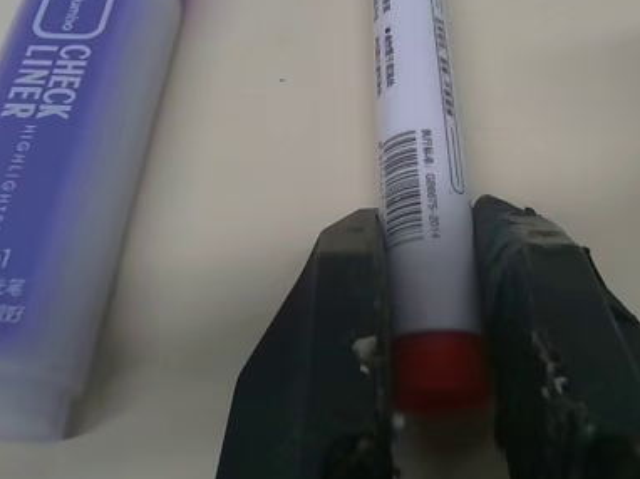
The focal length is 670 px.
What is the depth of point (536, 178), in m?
0.114
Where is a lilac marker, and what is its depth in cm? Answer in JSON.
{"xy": [29, 183], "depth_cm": 9.1}
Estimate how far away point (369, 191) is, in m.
0.111
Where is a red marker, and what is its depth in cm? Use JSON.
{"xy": [419, 119], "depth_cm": 10.3}
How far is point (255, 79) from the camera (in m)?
0.126
